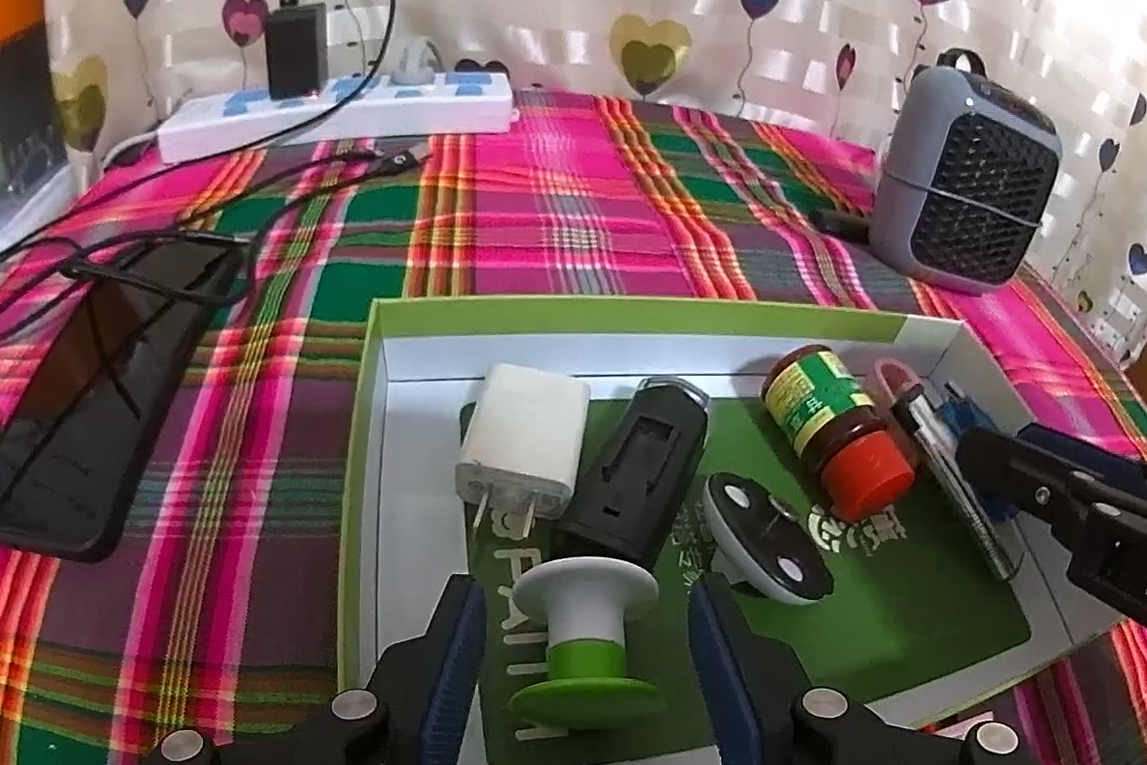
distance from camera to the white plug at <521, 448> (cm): 16.0
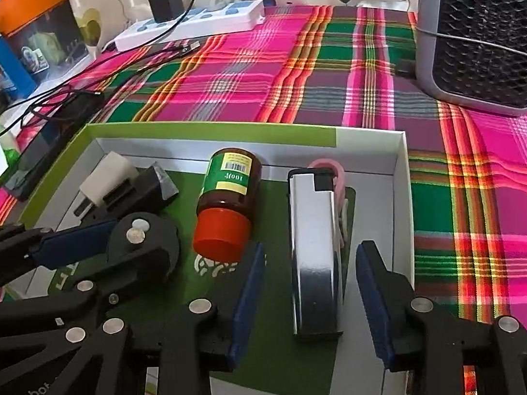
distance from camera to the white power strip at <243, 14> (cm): 34.9
